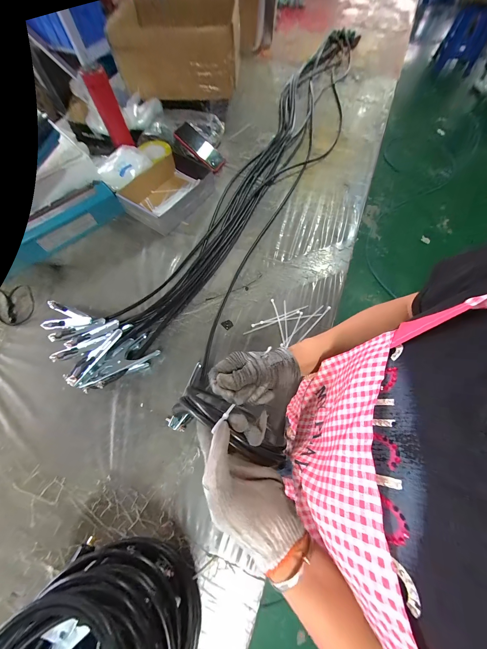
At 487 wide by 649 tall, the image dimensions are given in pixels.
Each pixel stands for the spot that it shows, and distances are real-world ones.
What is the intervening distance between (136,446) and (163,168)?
2.862 ft

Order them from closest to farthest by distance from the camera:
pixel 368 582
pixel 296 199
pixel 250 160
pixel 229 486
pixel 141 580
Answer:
pixel 368 582
pixel 229 486
pixel 141 580
pixel 296 199
pixel 250 160

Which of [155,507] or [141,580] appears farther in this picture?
[155,507]

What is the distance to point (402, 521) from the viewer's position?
15.3cm

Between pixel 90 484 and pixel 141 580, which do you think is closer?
pixel 141 580

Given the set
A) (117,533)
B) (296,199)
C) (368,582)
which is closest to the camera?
(368,582)

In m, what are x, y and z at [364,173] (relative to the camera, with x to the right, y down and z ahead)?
(0.397, -0.495, 0.760)

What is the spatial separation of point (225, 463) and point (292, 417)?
177 millimetres

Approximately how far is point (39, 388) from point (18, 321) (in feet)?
0.615

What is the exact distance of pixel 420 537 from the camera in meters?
0.142

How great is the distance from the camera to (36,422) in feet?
1.542

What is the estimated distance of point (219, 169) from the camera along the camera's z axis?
789 millimetres

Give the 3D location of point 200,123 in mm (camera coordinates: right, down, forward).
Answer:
(-151, -706, 816)

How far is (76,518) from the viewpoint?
405 mm

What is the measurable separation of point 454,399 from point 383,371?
57 mm

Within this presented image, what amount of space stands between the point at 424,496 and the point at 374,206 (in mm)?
2021

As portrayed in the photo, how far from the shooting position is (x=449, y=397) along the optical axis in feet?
0.520

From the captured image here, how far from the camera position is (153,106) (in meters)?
0.816

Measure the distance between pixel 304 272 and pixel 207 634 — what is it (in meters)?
0.691

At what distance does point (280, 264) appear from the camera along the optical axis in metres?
0.626

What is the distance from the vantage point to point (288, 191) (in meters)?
0.739

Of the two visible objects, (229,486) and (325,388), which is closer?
(229,486)

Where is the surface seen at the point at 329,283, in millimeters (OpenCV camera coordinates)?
(222, -106, 599)
